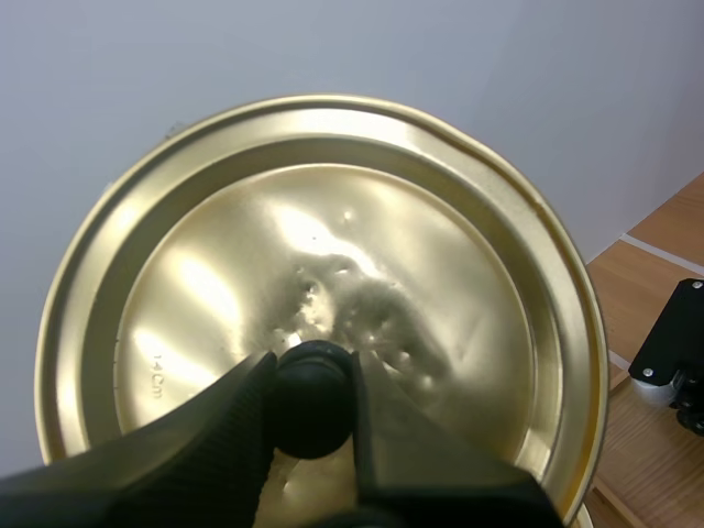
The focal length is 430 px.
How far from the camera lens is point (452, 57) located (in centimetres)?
37.5

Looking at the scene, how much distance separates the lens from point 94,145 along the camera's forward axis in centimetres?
28.6

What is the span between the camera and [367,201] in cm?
15.3

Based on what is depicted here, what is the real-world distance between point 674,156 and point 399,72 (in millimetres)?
466

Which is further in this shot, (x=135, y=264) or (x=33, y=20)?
(x=33, y=20)

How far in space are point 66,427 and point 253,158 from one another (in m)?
0.11

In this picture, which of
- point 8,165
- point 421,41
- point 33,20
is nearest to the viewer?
point 33,20

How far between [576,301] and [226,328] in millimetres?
118

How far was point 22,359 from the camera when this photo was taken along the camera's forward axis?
0.33 meters

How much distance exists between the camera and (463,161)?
14.1 cm

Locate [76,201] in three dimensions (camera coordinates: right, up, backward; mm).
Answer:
(-197, 43, -295)

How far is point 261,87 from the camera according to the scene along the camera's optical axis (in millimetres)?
315

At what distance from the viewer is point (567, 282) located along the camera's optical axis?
0.14 metres

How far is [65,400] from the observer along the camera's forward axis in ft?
0.46

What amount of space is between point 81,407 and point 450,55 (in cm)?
36.9

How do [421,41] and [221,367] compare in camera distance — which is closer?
[221,367]

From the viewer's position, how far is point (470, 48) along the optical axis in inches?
14.90

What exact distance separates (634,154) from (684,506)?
401 mm

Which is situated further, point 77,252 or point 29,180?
point 29,180

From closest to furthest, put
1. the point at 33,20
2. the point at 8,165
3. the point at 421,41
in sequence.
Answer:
1. the point at 33,20
2. the point at 8,165
3. the point at 421,41

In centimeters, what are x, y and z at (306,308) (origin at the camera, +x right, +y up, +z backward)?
(-1.9, -1.6, -15.1)

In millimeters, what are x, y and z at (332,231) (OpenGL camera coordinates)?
(-10, 11, -153)
